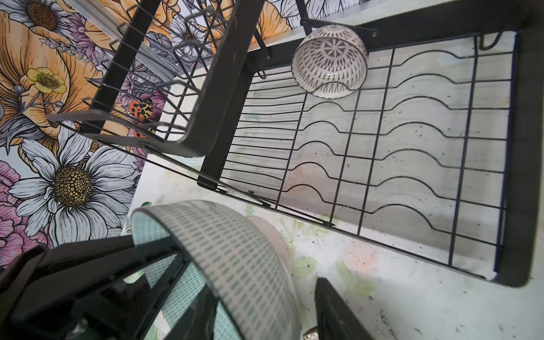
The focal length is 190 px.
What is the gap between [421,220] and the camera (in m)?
0.23

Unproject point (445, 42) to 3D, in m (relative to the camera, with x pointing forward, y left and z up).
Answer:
(0.257, -0.242, 0.175)

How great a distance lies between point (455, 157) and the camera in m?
0.22

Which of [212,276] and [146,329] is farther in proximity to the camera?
[146,329]

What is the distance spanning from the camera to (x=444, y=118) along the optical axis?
0.757ft

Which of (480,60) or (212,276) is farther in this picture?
(480,60)

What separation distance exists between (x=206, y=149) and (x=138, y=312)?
0.360ft

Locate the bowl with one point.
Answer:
(235, 258)

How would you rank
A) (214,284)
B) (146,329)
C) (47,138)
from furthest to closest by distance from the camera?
1. (47,138)
2. (146,329)
3. (214,284)

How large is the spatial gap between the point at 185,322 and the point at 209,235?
28 millimetres

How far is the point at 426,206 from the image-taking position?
0.23 meters

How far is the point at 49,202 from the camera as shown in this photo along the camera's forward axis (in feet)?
1.63

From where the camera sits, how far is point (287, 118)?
37.0cm

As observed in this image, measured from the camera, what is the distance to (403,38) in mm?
272

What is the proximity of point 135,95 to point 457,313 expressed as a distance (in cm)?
88.6

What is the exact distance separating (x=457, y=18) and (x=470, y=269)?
278mm

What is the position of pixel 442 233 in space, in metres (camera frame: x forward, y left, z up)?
(0.223, -0.207, -0.058)

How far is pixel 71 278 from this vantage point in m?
0.10
